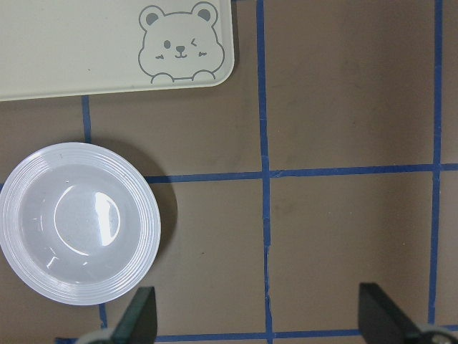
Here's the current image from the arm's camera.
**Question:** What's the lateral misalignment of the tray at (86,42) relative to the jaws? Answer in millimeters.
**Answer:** 206 left

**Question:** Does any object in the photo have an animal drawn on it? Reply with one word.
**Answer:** Yes

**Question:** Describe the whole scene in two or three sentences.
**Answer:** A shiny white round dish sits at the left on a brown surface marked with a grid of blue lines. Above it, part of a pale tray with a winking bear drawing reaches in from the top left. Dark gripper fingers show at the bottom edge, and the right side of the surface is empty.

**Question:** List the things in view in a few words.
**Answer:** White round dish, pale tray with bear drawing, blue grid lines, dark gripper fingers.

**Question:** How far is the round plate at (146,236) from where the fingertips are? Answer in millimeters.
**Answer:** 320

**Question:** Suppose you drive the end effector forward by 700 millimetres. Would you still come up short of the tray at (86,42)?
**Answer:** no

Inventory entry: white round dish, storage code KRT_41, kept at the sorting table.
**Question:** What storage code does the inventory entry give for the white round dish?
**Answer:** The storage code given is KRT_41.

